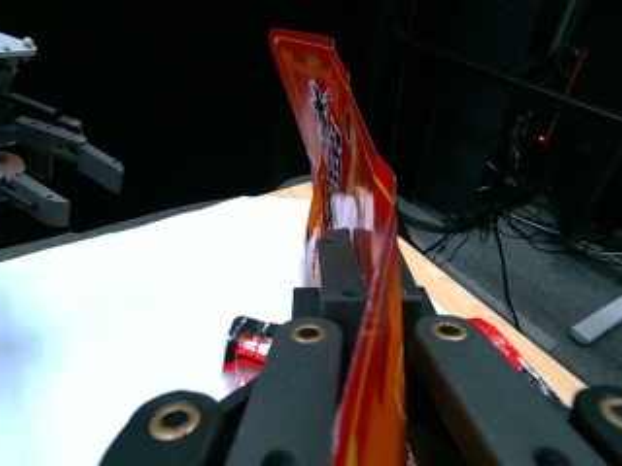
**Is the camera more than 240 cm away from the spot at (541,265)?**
no

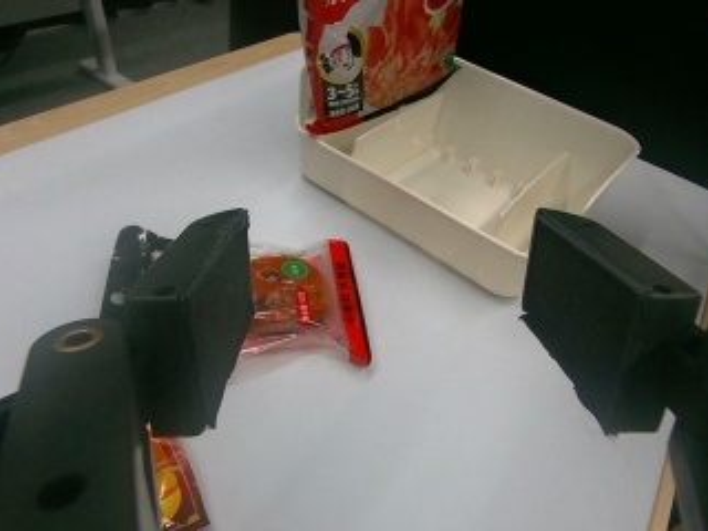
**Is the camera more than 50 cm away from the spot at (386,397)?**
no

